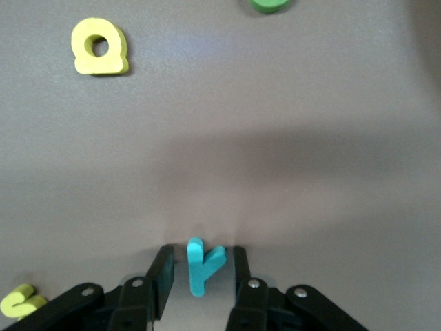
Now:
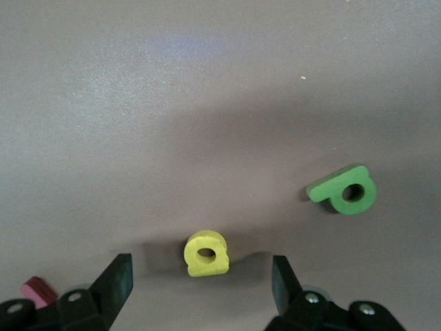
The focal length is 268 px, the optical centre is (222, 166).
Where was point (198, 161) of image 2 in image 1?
out of view
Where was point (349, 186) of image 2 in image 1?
out of view
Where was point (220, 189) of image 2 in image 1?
out of view
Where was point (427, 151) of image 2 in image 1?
out of view
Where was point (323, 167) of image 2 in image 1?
out of view
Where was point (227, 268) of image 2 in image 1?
[120, 66]
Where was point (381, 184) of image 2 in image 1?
out of view
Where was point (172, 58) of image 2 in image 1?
out of view
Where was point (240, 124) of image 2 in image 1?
out of view
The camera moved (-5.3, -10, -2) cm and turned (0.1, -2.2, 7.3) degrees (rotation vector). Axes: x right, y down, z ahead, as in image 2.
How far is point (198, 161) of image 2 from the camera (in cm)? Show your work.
In image 1: out of view, so can't triangulate
Estimated depth ≈ 14.6 cm
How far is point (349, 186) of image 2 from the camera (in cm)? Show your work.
In image 1: out of view, so can't triangulate
Estimated depth ≈ 14.5 cm
